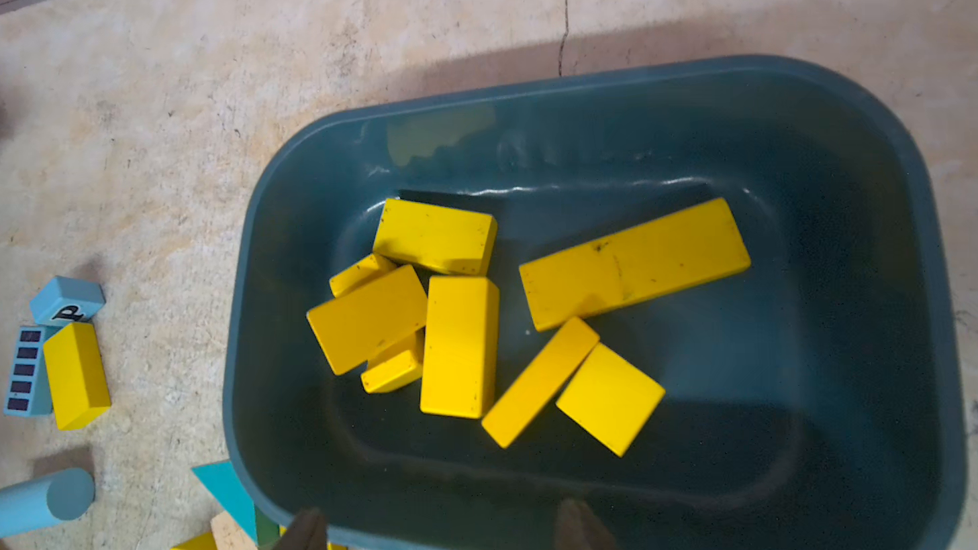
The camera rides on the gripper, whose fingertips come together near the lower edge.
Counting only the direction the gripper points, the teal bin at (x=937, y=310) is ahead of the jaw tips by 5 centimeters.
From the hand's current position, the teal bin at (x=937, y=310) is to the right.
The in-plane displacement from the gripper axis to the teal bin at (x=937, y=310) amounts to 14 centimeters right and 3 centimeters up.
